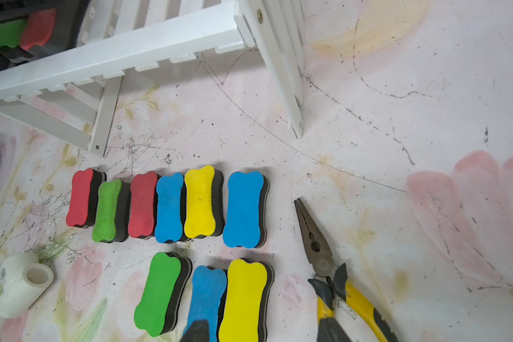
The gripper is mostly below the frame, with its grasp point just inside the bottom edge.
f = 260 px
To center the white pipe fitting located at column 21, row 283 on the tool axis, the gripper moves 0.289 m left and 0.145 m down.
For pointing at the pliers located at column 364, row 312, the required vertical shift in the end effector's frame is down.
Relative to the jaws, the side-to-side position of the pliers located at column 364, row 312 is 0.079 m right.
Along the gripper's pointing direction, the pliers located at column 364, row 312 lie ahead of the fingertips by 0.074 m.
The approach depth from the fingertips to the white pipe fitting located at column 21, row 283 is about 0.160 m.
